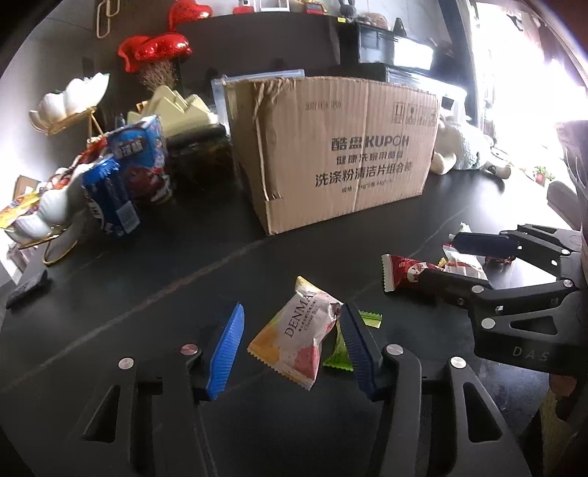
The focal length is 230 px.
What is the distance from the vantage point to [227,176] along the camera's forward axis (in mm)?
346

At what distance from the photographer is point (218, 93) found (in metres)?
0.360

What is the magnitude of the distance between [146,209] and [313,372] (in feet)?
1.069

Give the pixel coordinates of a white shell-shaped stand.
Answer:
(47,205)

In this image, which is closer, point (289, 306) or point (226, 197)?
point (289, 306)

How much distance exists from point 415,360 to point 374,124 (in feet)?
0.654

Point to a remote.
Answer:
[26, 289]

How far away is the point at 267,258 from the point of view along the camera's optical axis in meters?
0.208

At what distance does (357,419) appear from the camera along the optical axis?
0.103 m

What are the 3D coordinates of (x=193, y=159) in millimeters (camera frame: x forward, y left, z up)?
(306, 150, 138)

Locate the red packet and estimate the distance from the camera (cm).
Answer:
(404, 271), 16.5 cm

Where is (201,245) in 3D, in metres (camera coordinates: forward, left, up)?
(0.227, 0.095, 0.004)

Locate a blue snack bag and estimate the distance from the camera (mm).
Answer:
(137,157), 245 mm

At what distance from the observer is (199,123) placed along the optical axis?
0.356 m

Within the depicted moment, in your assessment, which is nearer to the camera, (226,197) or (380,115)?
(380,115)

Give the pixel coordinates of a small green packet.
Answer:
(340,349)

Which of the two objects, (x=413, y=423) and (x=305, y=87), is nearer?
(x=413, y=423)

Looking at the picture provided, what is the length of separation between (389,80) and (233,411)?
1743 millimetres

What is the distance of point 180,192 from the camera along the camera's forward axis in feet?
1.072

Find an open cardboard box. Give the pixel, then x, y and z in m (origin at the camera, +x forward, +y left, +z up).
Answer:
(331, 147), at (0.184, -0.036, 0.091)

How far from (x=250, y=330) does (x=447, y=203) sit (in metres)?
0.310

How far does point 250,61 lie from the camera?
1.125m

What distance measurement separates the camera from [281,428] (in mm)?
102
